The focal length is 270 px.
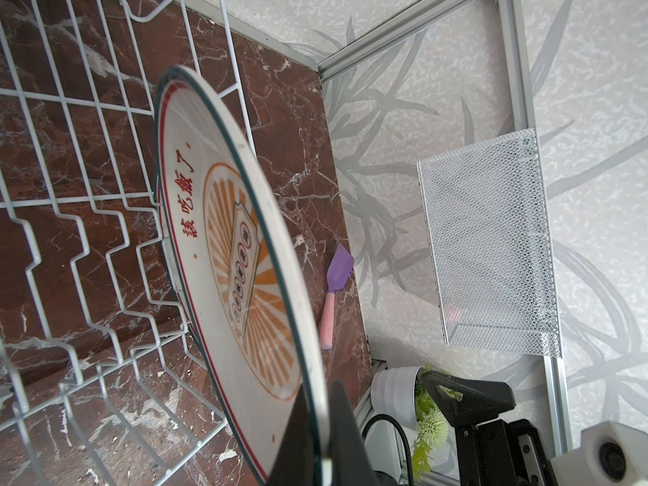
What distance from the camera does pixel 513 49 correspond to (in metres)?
0.464

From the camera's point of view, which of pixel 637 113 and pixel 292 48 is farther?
pixel 292 48

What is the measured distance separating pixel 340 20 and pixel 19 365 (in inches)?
25.69

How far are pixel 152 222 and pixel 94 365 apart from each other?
0.141 m

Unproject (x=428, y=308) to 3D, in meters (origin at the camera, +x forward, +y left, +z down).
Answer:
(0.664, -0.254, 0.149)

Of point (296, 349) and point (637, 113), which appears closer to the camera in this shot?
point (296, 349)

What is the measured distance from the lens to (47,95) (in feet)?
0.803

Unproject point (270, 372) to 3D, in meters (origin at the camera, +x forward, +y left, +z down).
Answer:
(0.139, 0.027, 0.062)

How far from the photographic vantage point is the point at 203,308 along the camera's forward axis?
194mm

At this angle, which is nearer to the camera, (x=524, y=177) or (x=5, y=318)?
(x=5, y=318)

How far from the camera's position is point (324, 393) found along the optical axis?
0.230 feet

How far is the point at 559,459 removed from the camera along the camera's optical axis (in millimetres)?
210

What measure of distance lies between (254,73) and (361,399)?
26.21 inches

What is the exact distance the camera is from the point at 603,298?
19.14 inches

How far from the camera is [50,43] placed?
0.252 metres

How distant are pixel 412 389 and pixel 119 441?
1.717 feet

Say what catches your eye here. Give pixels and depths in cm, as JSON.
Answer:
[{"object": "purple spatula", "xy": [338, 273], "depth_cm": 58.1}, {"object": "large round plate", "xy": [231, 252], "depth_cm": 14.9}]

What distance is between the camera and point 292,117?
53.0 cm
